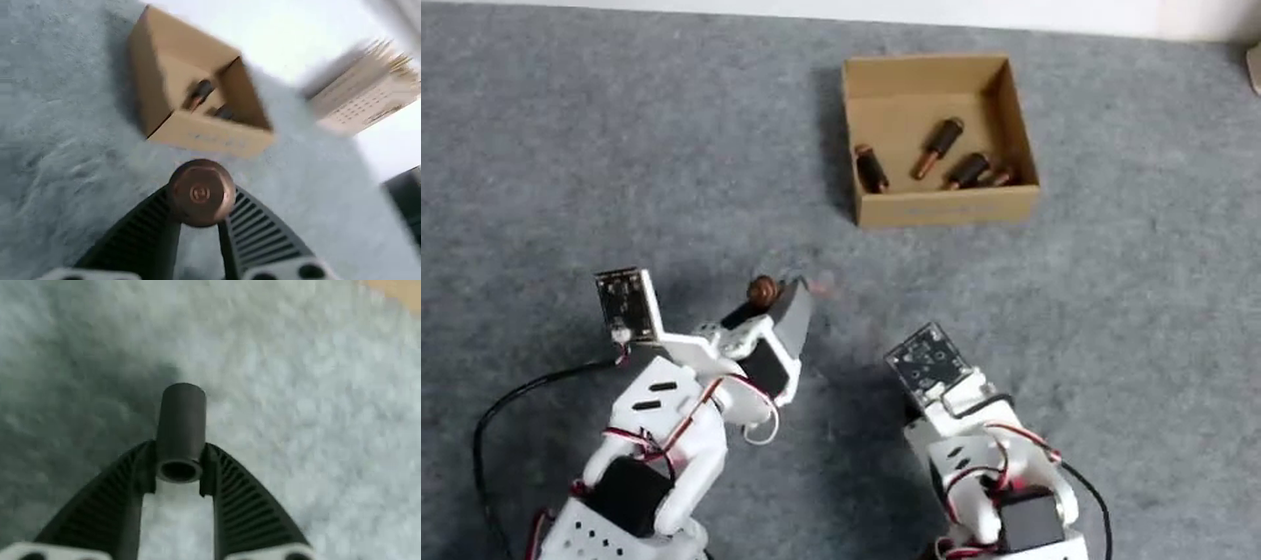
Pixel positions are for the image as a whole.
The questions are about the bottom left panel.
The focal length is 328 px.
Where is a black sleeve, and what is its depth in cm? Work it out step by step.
Position in the image: (181, 426)
Edges: (178, 483), (183, 383)
Apparent span = sqrt((183 - 178)**2 + (483 - 383)**2) = 100 px
True span ~ 3.9 cm
Depth = focal length * true span / apparent span = 328 * 3.9 / 100 = 12.8 cm
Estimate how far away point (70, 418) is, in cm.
14.6
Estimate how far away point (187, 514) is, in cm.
15.0
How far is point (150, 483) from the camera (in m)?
0.114
